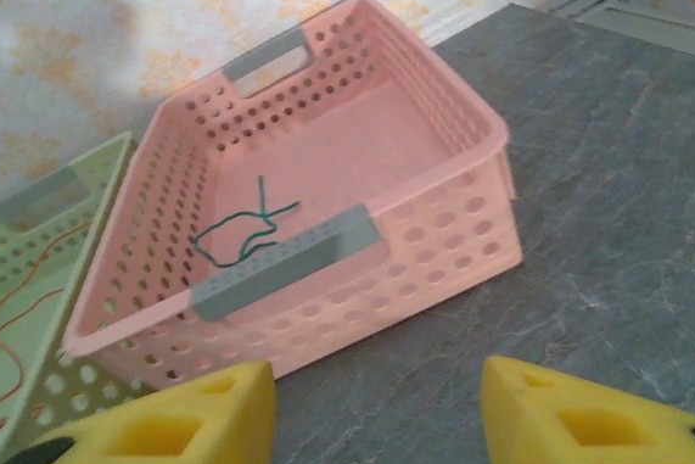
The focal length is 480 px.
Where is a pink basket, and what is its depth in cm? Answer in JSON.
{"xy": [443, 241], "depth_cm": 21.3}
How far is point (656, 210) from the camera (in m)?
0.23
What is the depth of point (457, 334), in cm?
22.6
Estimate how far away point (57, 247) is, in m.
0.43
